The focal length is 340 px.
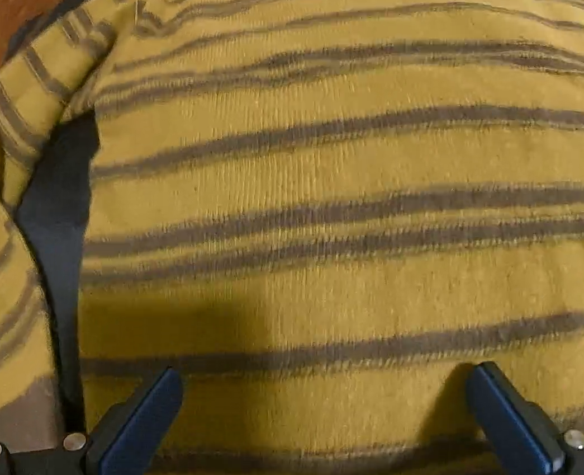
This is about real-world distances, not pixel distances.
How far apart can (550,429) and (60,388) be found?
0.638 feet

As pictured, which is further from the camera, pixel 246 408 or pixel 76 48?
pixel 76 48

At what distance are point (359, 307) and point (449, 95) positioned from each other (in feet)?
0.329

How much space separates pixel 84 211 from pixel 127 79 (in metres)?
0.086

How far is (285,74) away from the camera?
0.504 feet

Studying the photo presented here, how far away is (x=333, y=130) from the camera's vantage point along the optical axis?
0.444 ft

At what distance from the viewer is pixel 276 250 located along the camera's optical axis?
0.123m

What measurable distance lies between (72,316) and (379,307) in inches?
5.46

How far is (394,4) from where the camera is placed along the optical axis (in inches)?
6.41

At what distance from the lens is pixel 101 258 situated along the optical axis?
0.138 meters

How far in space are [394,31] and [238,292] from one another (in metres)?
0.152

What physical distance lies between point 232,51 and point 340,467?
0.200m

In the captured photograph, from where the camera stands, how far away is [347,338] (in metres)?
0.107

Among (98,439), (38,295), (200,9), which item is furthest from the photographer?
(200,9)

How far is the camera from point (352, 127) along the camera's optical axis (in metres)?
0.134

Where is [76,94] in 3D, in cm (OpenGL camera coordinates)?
(-15.7, 10.5, -19.7)

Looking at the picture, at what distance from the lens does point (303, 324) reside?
11.2cm

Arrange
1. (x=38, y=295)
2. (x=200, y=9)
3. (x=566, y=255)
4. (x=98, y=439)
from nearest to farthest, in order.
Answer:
(x=98, y=439) < (x=566, y=255) < (x=38, y=295) < (x=200, y=9)

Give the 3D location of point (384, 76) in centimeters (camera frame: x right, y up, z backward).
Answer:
(4.1, 7.5, -14.1)

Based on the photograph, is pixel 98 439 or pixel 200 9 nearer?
pixel 98 439

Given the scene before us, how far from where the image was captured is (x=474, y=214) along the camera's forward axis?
0.111 metres

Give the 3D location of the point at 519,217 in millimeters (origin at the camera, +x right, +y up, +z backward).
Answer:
(83, 9, -106)
